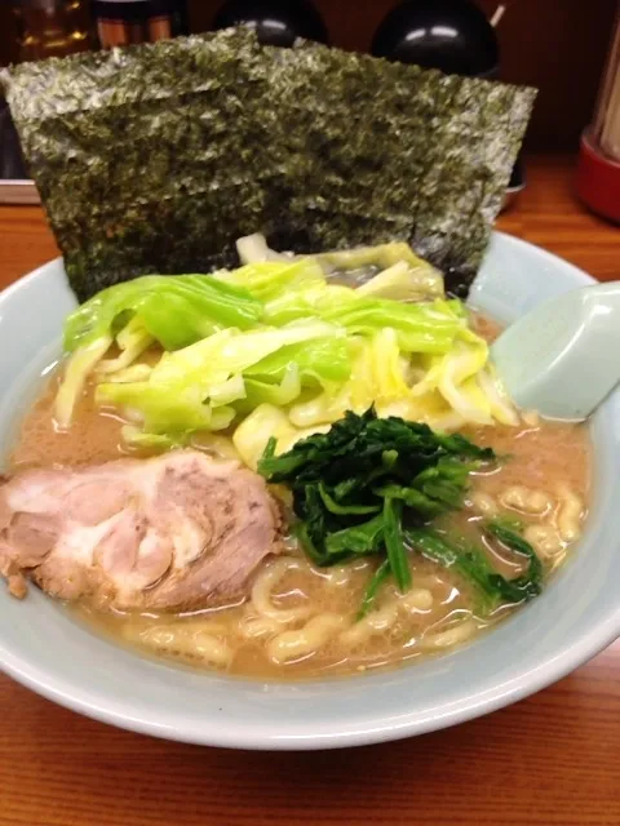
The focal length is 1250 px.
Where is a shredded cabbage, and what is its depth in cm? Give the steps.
Pixel: (282, 351)
Edges: (69, 359), (487, 347)
Size in the image = √((487 - 69)² + (359 - 347)²) = 418 px
Real size ≈ 13.6 cm
Depth = focal length × real size / size in the image = 1250 × 13.6 / 418 = 40.7 cm
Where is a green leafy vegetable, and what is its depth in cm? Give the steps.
Pixel: (372, 487)
Edges: (295, 500), (494, 456)
Size in the image = √((494 - 295)² + (500 - 456)²) = 204 px
Real size ≈ 5.8 cm
Depth = focal length × real size / size in the image = 1250 × 5.8 / 204 = 35.5 cm
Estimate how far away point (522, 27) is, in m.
0.54
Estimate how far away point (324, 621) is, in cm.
33.0
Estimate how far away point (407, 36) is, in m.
0.48
